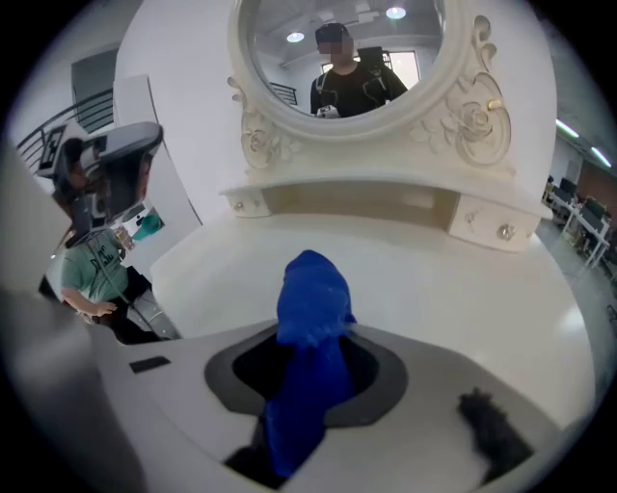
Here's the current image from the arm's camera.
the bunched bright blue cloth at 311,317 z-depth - 8 cm
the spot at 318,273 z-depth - 10 cm
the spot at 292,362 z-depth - 7 cm
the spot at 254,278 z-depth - 20 cm
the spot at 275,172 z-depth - 40 cm
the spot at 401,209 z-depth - 27 cm
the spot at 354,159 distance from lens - 28 cm
